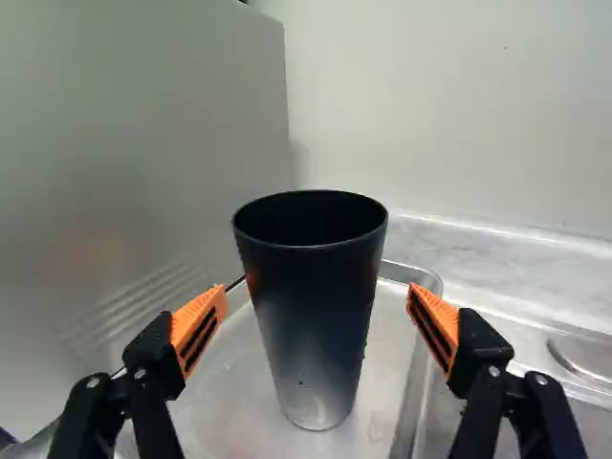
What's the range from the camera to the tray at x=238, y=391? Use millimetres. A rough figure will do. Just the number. 206
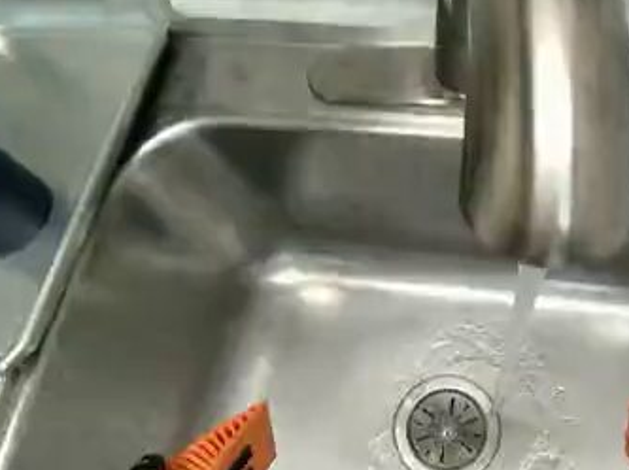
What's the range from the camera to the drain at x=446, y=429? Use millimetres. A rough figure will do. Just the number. 424
